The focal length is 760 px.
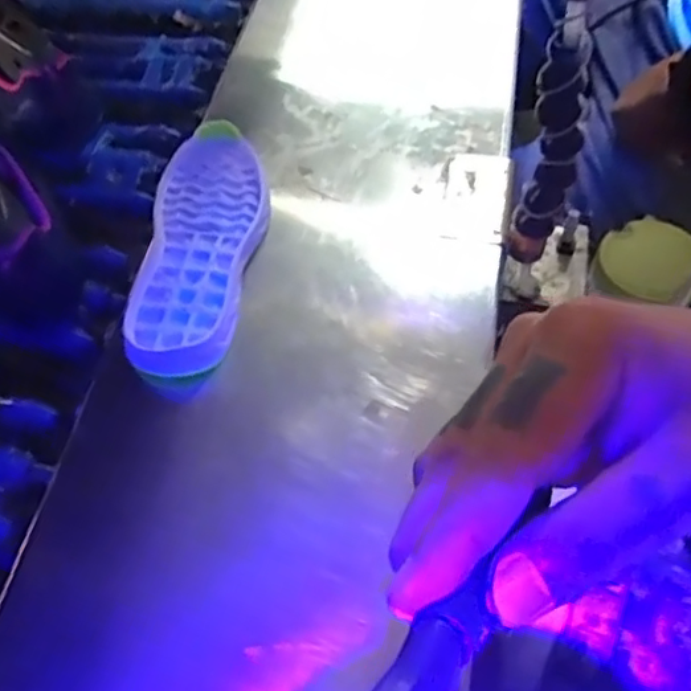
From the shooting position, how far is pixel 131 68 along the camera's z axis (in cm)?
70.9

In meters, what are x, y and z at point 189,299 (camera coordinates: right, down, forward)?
(-0.101, -0.029, 0.483)

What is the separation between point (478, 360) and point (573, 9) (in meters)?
0.199

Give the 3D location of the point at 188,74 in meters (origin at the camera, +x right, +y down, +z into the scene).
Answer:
(-0.146, -0.248, 0.695)

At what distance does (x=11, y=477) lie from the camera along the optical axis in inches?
18.07

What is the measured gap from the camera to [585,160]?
29.80 inches

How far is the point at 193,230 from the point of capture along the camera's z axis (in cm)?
52.5

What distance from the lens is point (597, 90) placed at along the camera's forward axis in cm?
82.5

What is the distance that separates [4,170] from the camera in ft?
1.663

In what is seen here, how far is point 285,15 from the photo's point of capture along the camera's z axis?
754 mm

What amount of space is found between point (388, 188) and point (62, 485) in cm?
32.1

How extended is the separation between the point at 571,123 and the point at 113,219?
34.3 cm

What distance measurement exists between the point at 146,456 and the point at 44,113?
284 mm

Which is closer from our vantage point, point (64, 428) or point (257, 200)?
point (64, 428)

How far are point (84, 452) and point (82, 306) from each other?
10.5 centimetres

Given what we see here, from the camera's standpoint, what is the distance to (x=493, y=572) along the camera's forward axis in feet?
0.634

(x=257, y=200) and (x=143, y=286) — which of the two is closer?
(x=143, y=286)

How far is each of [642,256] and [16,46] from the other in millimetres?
495

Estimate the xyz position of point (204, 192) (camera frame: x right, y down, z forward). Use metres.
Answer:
(-0.104, -0.111, 0.547)

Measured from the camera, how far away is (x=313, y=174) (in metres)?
0.569
